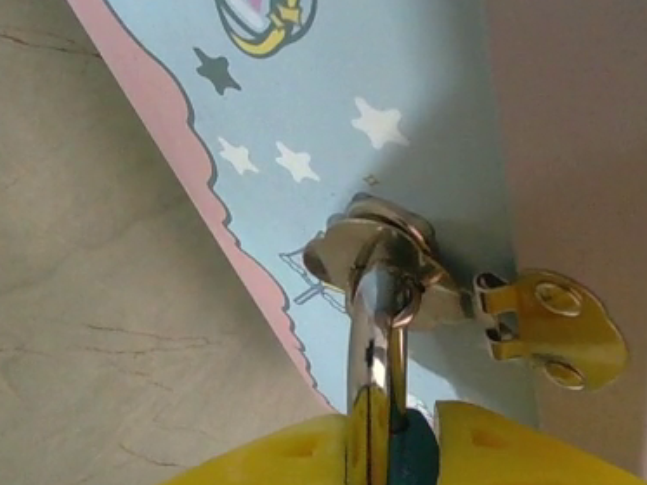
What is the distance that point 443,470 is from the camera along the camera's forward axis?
0.07 meters

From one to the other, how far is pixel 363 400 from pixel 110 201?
0.07 metres

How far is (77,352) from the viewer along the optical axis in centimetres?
13.1

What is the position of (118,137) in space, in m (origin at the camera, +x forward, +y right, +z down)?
(0.119, -0.035, -0.018)

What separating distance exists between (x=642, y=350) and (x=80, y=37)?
92mm

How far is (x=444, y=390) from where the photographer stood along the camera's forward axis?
111 millimetres

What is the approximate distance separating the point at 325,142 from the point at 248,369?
0.10m

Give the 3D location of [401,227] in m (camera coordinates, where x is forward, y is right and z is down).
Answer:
(0.079, 0.009, -0.002)

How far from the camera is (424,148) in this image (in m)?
0.07

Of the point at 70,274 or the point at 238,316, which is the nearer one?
the point at 70,274

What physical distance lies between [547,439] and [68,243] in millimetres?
84

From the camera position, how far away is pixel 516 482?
0.07 m

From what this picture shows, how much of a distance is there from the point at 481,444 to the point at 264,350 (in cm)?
9.5

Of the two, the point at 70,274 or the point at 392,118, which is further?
the point at 70,274

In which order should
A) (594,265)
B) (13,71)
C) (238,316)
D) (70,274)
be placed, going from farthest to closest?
1. (238,316)
2. (70,274)
3. (13,71)
4. (594,265)

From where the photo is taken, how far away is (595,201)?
5.9 centimetres

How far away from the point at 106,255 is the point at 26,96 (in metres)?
0.03

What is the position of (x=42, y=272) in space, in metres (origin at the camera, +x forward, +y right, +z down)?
(0.119, -0.047, 0.005)

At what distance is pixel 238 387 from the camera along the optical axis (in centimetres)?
16.8

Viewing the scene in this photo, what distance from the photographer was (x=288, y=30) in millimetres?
68

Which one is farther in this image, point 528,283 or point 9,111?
point 9,111

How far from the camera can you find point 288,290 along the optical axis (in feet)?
0.40

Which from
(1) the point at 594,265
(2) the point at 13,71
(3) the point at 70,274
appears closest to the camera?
(1) the point at 594,265
